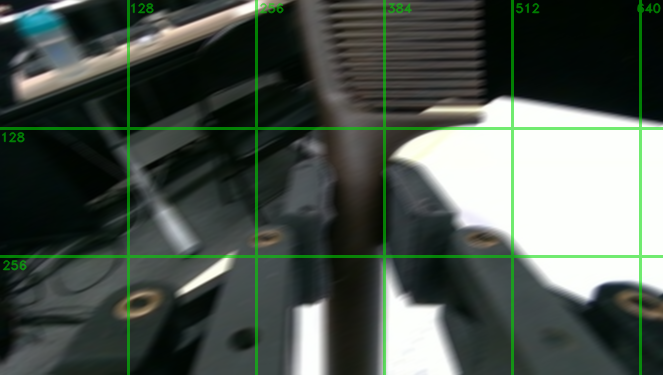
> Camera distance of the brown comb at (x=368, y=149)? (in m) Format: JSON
{"answer_m": 0.097}
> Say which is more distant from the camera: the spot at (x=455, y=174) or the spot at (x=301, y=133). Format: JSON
{"answer": "spot at (x=301, y=133)"}
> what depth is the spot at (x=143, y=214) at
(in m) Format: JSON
{"answer_m": 1.596}
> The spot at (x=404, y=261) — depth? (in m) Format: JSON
{"answer_m": 0.085}
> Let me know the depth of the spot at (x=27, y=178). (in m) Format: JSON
{"answer_m": 1.187}
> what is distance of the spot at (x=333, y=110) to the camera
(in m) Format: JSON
{"answer_m": 0.097}
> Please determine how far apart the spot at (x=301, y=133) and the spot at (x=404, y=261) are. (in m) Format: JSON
{"answer_m": 1.079}
